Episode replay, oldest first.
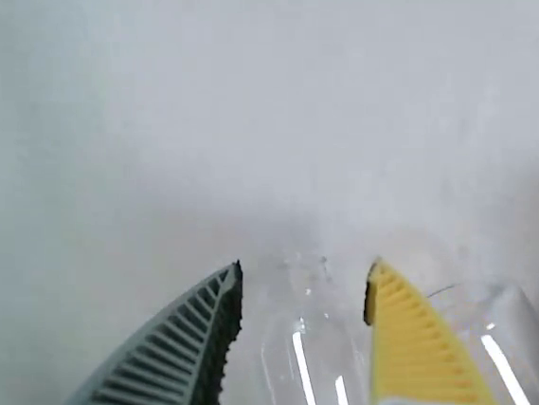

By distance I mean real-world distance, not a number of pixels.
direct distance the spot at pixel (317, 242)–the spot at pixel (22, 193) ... 11 centimeters
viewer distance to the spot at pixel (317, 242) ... 15 centimeters
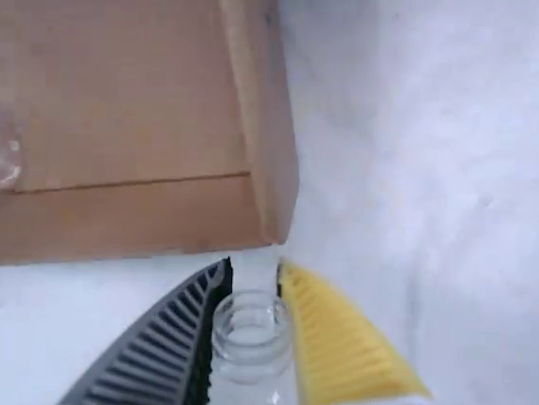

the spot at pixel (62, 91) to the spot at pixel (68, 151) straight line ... 2 centimeters
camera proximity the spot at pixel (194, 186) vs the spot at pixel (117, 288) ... the spot at pixel (194, 186)
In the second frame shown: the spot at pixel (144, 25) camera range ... 14 centimeters
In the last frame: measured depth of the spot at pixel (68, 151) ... 17 centimeters
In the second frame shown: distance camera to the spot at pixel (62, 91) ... 16 centimeters
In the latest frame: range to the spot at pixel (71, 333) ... 21 centimeters
